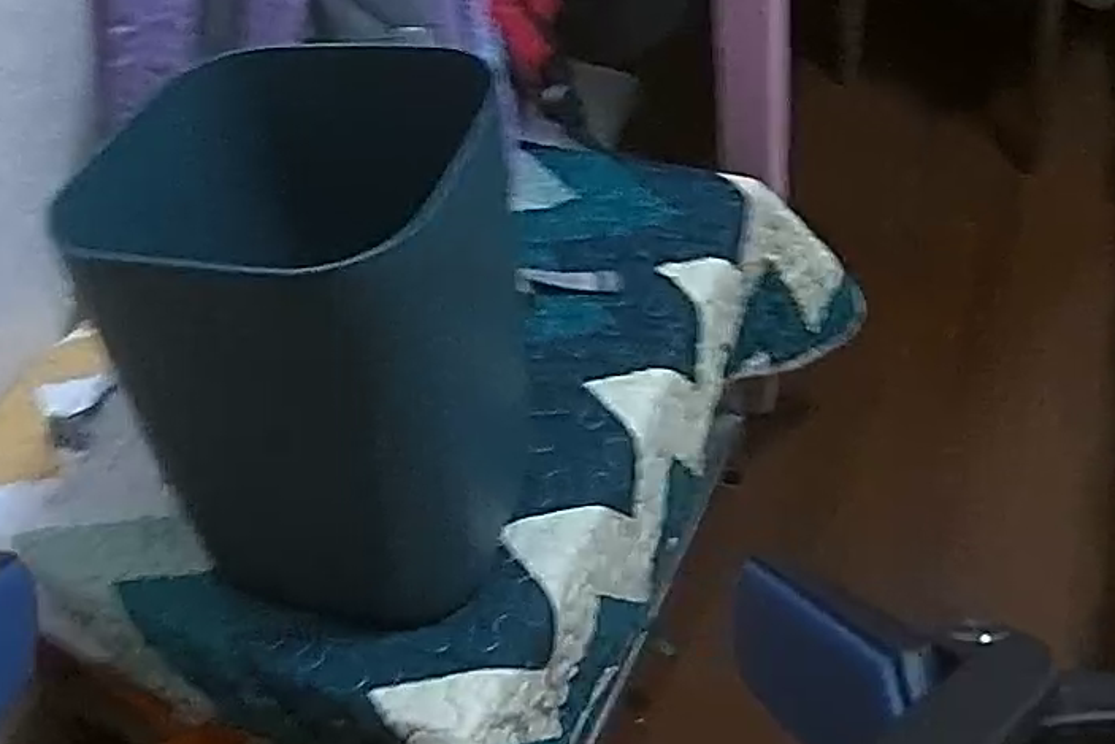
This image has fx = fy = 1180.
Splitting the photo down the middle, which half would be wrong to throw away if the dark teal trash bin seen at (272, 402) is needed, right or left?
left
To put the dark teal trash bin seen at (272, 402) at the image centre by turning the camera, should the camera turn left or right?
left
